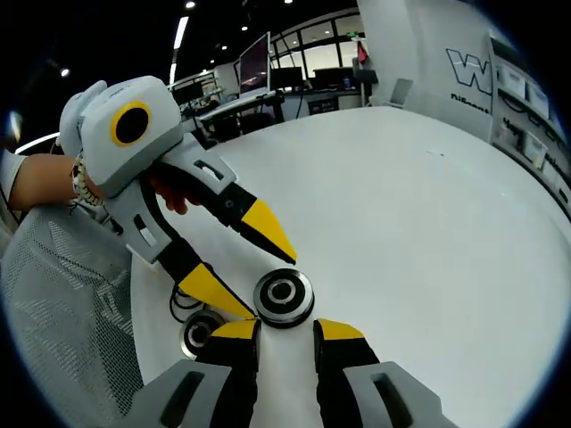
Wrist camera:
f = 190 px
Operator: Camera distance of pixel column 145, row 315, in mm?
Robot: 136 millimeters
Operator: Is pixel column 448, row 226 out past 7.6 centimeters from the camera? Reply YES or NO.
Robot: YES
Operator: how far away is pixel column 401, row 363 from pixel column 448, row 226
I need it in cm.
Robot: 16.2 centimeters
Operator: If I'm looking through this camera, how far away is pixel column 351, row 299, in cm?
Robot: 13.1 centimeters
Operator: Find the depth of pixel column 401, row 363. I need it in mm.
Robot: 85 millimeters
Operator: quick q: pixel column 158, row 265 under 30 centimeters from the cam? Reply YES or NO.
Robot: YES
